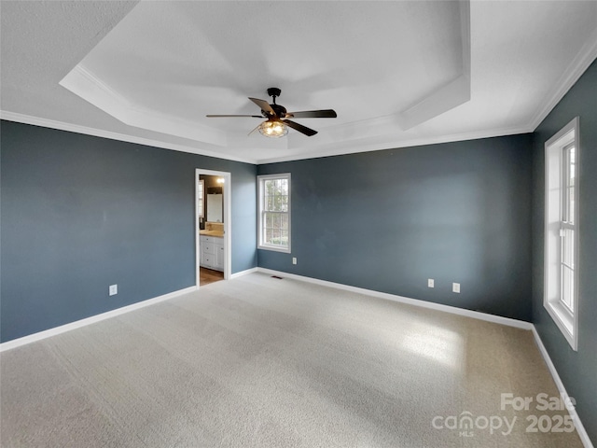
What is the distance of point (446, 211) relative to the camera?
3.61m

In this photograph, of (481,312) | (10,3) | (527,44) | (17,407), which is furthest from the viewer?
(481,312)

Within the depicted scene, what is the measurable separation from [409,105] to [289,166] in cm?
269

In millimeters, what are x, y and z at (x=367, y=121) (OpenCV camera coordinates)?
(938, -1397, 3543)

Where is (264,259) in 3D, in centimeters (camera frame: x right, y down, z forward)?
(-75, 79, 572)

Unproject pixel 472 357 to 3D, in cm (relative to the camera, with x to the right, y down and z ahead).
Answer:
(171, 130, 254)

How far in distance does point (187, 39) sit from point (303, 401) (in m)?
2.75

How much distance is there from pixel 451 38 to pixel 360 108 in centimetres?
136

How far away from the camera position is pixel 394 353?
262 cm

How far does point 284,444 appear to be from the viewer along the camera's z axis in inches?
63.3

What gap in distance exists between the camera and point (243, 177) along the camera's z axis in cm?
540

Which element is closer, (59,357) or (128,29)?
(128,29)

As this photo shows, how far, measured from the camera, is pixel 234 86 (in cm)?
248

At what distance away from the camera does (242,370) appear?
2344mm

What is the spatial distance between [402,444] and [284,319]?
6.43 ft

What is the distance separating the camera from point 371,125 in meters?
3.54

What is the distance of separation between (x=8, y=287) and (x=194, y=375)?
88.4 inches

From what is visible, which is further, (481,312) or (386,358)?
(481,312)

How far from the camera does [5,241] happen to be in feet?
8.73

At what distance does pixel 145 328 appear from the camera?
3143mm

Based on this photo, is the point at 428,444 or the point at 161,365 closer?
the point at 428,444

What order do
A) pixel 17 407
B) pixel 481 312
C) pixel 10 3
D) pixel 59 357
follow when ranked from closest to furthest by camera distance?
pixel 10 3, pixel 17 407, pixel 59 357, pixel 481 312

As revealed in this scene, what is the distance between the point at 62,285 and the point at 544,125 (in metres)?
5.55
